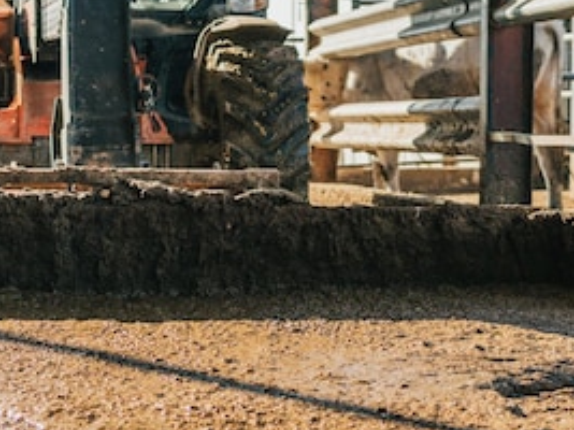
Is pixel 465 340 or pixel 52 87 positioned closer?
pixel 465 340

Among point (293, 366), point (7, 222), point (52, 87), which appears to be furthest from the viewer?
point (52, 87)

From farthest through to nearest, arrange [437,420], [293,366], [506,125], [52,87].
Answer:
[52,87], [506,125], [293,366], [437,420]

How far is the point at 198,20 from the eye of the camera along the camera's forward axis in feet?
31.4

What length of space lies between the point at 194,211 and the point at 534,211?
4.60 feet

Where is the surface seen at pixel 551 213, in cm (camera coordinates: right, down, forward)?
(108, 0, 640)

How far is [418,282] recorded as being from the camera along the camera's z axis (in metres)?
6.34

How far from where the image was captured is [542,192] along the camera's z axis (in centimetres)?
1177

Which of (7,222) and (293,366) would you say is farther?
(7,222)

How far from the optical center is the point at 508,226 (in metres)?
6.38

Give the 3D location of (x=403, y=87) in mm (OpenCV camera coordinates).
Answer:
(710, -784, 9592)

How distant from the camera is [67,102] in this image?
25.9 ft

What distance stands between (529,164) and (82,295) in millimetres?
2877

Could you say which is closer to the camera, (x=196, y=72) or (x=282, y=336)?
(x=282, y=336)

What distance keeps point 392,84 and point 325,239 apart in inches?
143

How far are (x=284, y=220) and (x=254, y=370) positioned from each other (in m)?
1.83

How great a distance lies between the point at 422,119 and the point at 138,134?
5.65 feet

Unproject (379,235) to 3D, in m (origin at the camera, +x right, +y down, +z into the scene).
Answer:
(0.38, 0.08, 6.36)

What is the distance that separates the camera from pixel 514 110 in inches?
317

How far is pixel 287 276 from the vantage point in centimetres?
628

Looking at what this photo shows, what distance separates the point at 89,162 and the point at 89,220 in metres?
1.73

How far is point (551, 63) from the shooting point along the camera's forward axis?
322 inches

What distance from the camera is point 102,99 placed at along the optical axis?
7.92 meters
